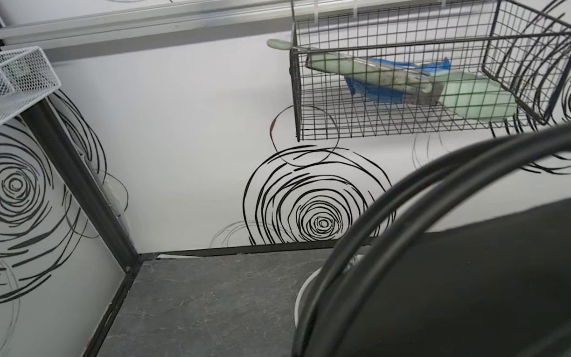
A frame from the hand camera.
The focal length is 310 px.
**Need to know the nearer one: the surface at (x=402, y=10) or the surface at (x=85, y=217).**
The surface at (x=402, y=10) is in front.

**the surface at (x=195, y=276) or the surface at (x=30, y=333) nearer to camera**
Closer: the surface at (x=30, y=333)

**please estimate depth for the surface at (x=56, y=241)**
I'd estimate 0.552 m.

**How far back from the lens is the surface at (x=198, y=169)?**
I'd say 0.612 m.

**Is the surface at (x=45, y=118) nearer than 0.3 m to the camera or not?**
No.

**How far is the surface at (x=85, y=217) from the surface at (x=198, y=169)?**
Somewhere around 0.232 m.

